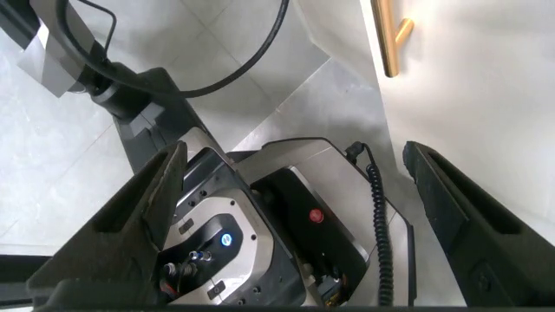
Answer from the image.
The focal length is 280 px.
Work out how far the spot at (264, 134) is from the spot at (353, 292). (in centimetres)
56.8
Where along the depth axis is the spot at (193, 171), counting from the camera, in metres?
0.549
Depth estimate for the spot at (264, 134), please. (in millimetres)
992
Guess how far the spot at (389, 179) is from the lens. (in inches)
29.5
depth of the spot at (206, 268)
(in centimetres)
50.1
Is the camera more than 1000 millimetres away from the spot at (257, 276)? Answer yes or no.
No.
